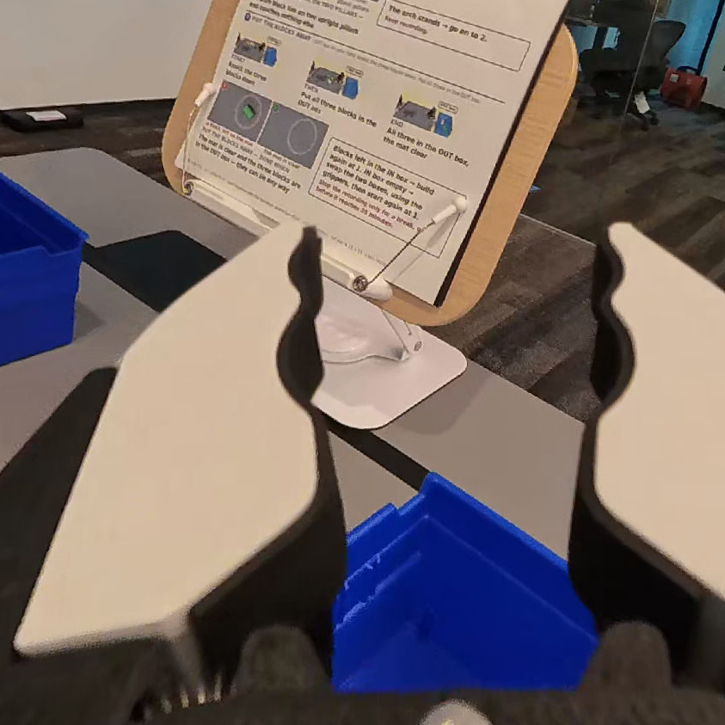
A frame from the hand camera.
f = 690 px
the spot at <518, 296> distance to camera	240 centimeters
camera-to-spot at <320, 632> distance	35 centimeters
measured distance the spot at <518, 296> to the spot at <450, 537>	210 centimeters
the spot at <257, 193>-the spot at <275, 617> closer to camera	the spot at <275, 617>
